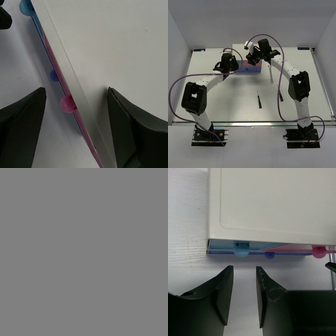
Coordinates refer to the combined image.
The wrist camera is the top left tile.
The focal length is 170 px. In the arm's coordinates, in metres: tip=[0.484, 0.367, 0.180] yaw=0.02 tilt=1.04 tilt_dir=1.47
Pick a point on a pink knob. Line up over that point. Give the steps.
Pink knob: at (67, 103)
Spot straight below the gripper: (76, 91)
Gap right in the picture ~ -0.003 m
Gap up in the picture ~ -0.012 m
Picture right, in the arm's axes = (cos(yaw), sin(yaw)) = (cos(0.02), sin(0.02)) = (1.000, 0.020)
Picture up, in the arm's axes = (-sin(yaw), cos(yaw)) = (-0.020, 1.000)
Move = gap right * picture right + gap up * picture up = -0.003 * (1.000, 0.020) + (-0.012) * (-0.020, 1.000) = (-0.003, -0.012) m
New position = tip + move = (0.484, 0.367) + (-0.003, -0.012) = (0.481, 0.355) m
Distance to move = sqrt((-0.003)**2 + (-0.012)**2) = 0.012 m
Lined up already (within 0.02 m)? 0.012 < 0.02, so yes
